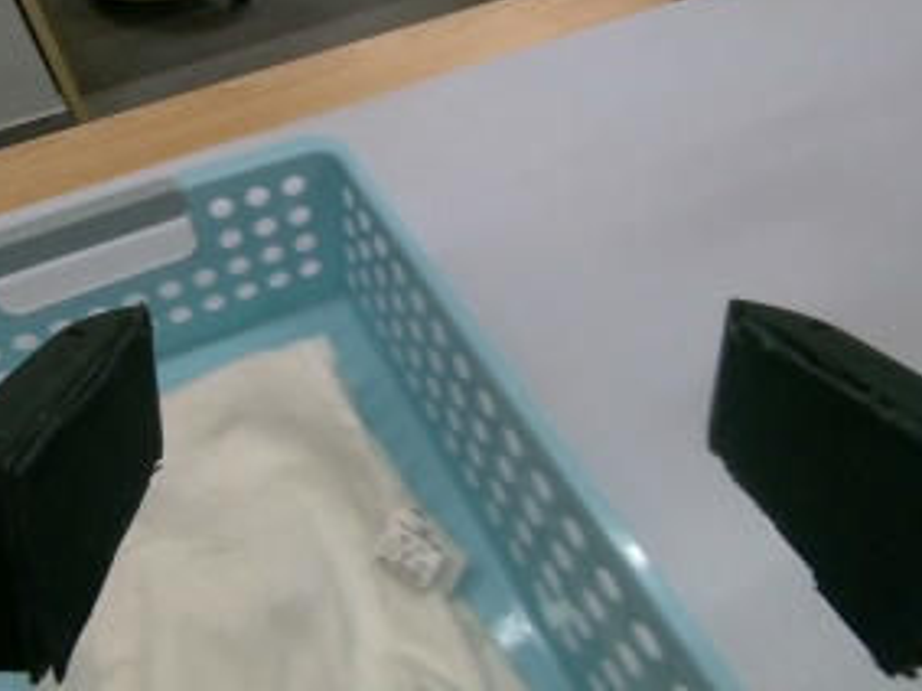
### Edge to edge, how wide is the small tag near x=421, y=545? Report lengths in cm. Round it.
roughly 2 centimetres

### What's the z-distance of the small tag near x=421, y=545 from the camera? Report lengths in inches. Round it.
I'd estimate 9 inches.

